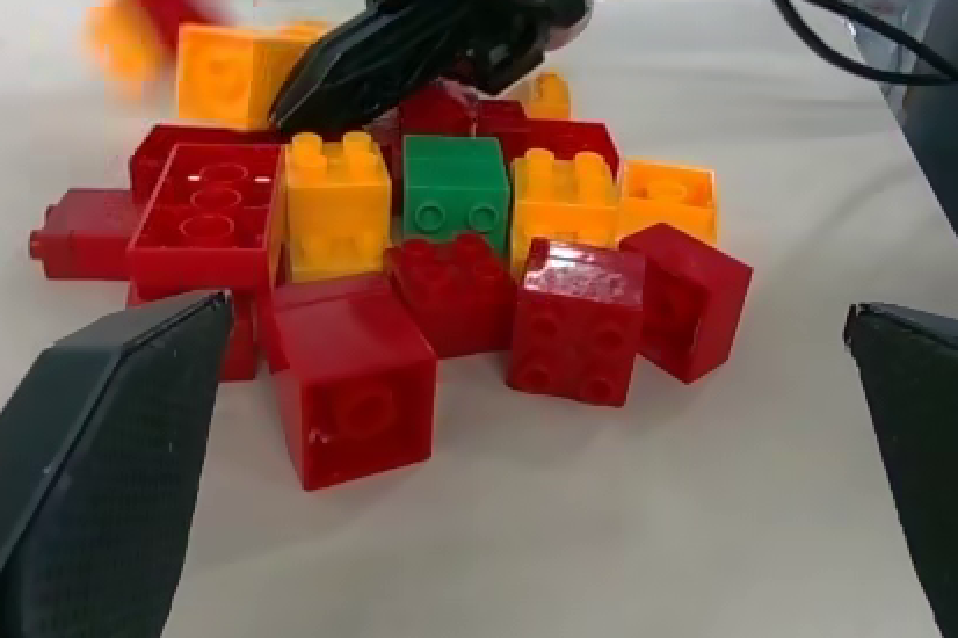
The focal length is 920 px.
1. How wide must the gripper open to fit around the green block at (458, 186), in cm?
2.9 centimeters
